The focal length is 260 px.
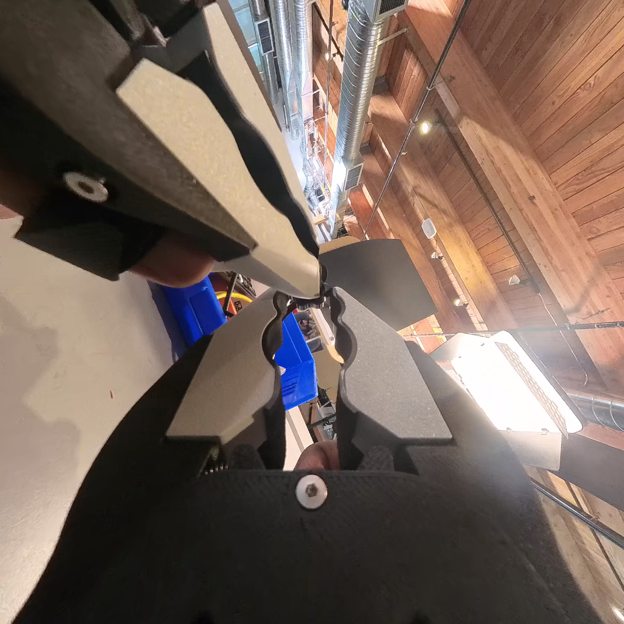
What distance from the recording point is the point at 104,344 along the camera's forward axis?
0.169 meters

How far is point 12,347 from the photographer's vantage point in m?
0.118

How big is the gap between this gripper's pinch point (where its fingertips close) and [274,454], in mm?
159

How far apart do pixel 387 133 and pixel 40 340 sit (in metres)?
4.532

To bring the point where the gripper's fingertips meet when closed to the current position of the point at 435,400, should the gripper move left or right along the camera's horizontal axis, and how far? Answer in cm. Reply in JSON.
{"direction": "right", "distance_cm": 3.6}

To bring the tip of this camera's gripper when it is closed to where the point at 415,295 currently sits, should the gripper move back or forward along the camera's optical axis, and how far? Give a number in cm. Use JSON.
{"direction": "forward", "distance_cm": 66.5}

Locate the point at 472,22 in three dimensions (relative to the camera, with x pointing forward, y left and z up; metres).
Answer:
(2.362, -1.447, 2.609)

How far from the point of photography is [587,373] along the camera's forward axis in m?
2.732

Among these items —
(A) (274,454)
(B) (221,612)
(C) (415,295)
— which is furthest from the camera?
(C) (415,295)

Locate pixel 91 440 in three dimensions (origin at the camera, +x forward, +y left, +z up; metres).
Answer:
(0.134, 0.113, -0.066)

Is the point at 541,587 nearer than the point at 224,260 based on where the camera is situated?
Yes

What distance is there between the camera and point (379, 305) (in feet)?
2.432

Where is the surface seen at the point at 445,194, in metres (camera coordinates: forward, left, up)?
(3.602, -1.836, 1.612)

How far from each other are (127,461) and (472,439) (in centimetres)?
8.0

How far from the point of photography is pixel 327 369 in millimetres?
2037

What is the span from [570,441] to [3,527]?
3664 mm

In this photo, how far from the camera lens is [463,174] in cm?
318.4

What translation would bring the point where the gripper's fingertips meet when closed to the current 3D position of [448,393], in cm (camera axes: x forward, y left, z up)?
(-7.7, -4.1, -3.9)

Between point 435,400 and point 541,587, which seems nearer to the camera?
point 541,587

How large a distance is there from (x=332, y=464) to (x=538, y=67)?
326.7 cm

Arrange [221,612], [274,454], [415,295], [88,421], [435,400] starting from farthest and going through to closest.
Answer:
[415,295] → [274,454] → [88,421] → [435,400] → [221,612]

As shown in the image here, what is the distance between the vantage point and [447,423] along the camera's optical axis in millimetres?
68

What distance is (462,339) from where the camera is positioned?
601 millimetres

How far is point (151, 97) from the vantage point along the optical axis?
5.1 centimetres

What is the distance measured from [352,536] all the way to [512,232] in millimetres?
3718

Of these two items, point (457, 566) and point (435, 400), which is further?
point (435, 400)

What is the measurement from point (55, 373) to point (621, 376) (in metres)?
3.323
